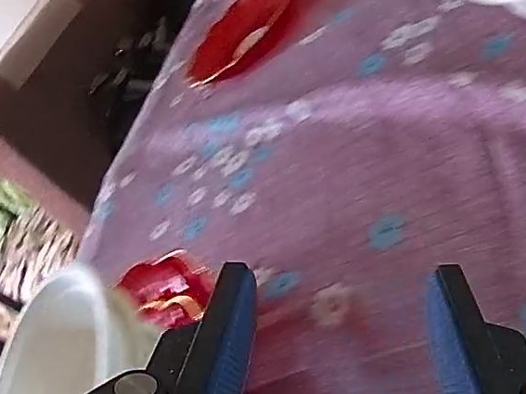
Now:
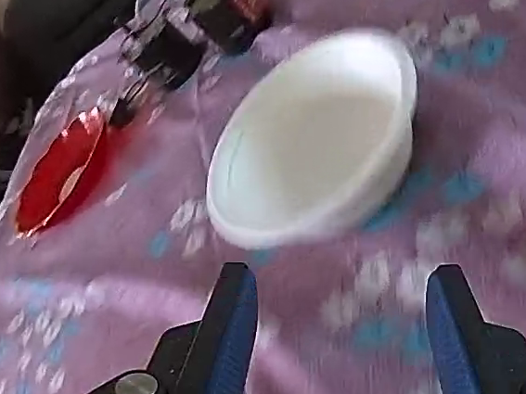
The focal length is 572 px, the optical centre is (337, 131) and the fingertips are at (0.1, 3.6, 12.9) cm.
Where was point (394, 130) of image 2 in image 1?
out of view
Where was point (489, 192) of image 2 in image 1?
out of view
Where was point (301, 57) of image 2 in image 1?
out of view
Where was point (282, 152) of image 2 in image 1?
out of view
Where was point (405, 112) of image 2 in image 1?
out of view
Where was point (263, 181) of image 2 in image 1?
out of view
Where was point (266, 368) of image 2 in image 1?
[523, 128]
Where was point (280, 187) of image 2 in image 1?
out of view
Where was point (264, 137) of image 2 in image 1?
out of view
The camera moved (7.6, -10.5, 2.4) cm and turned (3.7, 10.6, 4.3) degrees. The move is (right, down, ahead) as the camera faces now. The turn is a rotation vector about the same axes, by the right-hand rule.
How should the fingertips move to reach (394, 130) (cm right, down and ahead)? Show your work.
Match in image 1: out of view, so can't triangulate
Estimated depth ≈ 25.4 cm
Right of the camera = (x − centre x) × depth / focal length = (394 − 337) × 25.4 / 572 = 2.5 cm
Down from the camera = (y − centre y) × depth / focal length = (130 − 131) × 25.4 / 572 = 0.0 cm
From the fingertips = (right, down, depth) − fingertips = (2.5, 0.0, 25.4) − (0.1, 3.6, 12.9) = (2.4, -3.6, 12.5) cm
Between the fingers? no
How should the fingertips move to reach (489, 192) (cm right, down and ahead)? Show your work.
Match in image 1: out of view, so can't triangulate
Estimated depth ≈ 25.6 cm
Right of the camera ≈ 7.0 cm
Down from the camera ≈ 2.8 cm
From the fingertips = (right, down, depth) − fingertips = (7.0, 2.8, 25.6) − (0.1, 3.6, 12.9) = (6.9, -0.8, 12.7) cm
Between the fingers? no
